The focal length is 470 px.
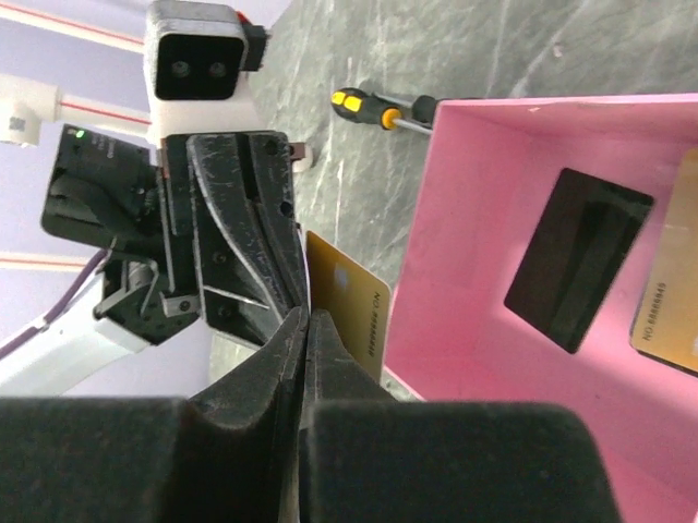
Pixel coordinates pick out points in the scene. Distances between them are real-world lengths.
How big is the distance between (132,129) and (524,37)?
1.194ft

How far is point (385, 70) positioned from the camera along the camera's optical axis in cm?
44.2

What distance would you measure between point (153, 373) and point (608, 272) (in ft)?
2.846

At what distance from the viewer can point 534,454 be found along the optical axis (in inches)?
1.23

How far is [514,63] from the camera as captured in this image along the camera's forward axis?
0.304 metres

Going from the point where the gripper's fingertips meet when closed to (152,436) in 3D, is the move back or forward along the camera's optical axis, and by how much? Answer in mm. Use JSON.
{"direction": "back", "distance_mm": 118}

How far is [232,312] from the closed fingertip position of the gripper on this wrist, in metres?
0.108

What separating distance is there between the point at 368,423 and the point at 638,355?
0.229 m

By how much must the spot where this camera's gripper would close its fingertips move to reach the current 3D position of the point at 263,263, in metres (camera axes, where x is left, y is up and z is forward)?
(0.026, 0.017, 0.064)

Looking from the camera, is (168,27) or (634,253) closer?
(168,27)

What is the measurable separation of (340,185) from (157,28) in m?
0.307

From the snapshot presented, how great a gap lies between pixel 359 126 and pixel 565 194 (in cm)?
26.1

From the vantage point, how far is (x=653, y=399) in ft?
0.694

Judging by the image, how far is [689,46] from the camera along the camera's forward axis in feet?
0.708

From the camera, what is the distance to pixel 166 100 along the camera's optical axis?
0.234 meters

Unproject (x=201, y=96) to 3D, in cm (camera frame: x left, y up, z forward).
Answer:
(7.6, 8.4, 23.7)

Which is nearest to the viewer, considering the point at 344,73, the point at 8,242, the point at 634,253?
the point at 634,253

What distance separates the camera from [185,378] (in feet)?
3.067

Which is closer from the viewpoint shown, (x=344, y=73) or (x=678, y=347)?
(x=678, y=347)

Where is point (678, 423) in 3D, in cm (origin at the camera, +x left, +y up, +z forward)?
(-13.7, -6.8, 20.2)

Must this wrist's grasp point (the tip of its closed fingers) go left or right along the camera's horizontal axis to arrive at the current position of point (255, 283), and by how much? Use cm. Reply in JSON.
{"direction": "left", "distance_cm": 3.2}

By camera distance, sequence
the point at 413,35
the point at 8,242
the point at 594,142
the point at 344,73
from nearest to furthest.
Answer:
the point at 594,142, the point at 413,35, the point at 344,73, the point at 8,242

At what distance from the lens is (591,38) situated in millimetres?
258

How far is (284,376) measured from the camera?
0.090 metres

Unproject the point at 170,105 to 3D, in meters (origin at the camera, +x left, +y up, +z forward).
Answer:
(0.090, 0.079, 0.234)

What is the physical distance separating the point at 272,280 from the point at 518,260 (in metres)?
0.152

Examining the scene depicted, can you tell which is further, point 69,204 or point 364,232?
point 364,232
